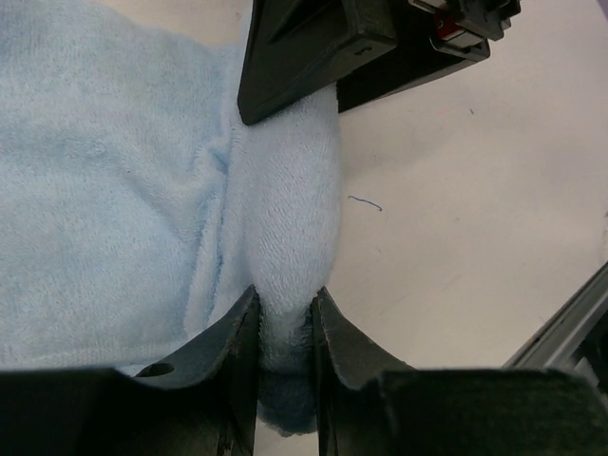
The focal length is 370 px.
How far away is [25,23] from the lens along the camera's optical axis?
0.459 ft

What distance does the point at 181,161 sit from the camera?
0.163 m

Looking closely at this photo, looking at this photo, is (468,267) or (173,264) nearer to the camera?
(173,264)

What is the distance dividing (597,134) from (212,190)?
1.240ft

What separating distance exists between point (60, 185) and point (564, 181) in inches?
13.99

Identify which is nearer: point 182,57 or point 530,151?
point 182,57

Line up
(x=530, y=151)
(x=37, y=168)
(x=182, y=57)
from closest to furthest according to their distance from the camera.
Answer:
(x=37, y=168), (x=182, y=57), (x=530, y=151)

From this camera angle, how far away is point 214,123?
0.174m

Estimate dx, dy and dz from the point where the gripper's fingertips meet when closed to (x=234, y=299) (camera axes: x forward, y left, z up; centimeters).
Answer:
(-0.3, 1.7, -0.1)

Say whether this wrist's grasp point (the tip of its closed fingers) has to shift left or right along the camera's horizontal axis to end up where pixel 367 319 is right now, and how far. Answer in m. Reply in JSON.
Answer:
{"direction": "right", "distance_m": 0.045}

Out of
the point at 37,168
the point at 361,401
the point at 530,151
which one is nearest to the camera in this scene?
the point at 361,401

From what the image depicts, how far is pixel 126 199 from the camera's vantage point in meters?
0.150

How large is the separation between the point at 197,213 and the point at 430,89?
0.201 m

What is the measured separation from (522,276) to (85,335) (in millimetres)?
265

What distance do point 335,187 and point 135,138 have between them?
0.086 metres

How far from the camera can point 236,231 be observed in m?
0.147

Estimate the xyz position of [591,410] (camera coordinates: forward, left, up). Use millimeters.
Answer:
(32, -26, -15)

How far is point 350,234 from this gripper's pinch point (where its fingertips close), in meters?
0.077

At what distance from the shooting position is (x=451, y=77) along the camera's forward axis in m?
0.279

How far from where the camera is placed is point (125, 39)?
0.533 feet

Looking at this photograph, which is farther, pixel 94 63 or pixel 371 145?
pixel 371 145

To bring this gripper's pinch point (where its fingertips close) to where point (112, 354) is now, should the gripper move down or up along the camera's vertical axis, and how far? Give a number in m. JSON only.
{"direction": "down", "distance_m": 0.021}

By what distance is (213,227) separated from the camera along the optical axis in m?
0.157

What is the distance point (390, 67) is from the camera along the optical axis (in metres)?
0.163

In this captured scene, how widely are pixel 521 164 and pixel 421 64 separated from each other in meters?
0.182

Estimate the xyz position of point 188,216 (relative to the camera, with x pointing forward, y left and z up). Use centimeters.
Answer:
(15.7, 4.7, 0.8)

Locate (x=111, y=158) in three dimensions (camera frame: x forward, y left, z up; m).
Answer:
(0.148, 0.075, 0.031)
